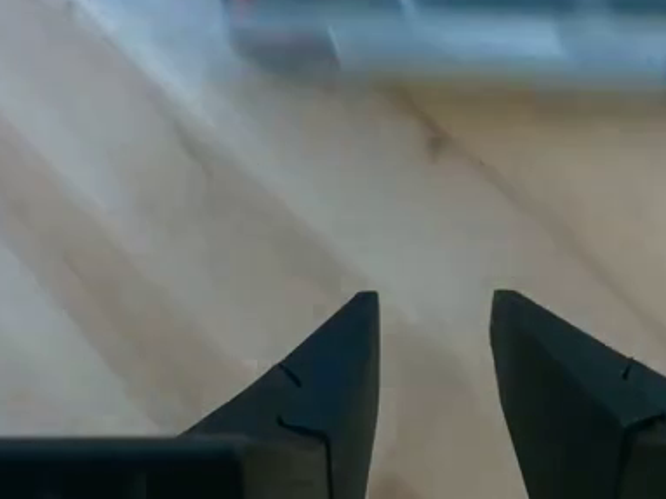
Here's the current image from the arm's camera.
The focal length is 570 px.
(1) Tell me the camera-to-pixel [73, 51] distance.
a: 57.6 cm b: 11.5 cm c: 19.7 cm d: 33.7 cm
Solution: c
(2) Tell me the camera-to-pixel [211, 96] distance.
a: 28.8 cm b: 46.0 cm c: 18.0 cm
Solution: c
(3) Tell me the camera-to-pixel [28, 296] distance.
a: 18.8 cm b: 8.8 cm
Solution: a
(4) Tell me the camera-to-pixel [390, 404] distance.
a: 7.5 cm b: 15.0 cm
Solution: b
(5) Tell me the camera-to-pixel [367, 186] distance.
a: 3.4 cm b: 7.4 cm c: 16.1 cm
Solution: c
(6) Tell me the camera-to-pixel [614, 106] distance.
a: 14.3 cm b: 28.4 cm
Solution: a
